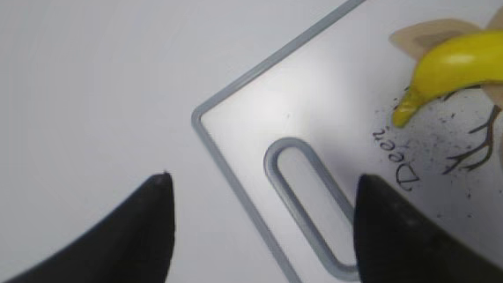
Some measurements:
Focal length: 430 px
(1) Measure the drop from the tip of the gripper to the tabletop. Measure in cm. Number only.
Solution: 20.5
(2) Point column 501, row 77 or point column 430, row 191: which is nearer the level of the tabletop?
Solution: point column 430, row 191
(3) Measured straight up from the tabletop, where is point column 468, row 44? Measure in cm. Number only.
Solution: 3.2
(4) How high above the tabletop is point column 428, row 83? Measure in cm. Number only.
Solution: 2.6
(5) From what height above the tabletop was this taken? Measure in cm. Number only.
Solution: 32.4
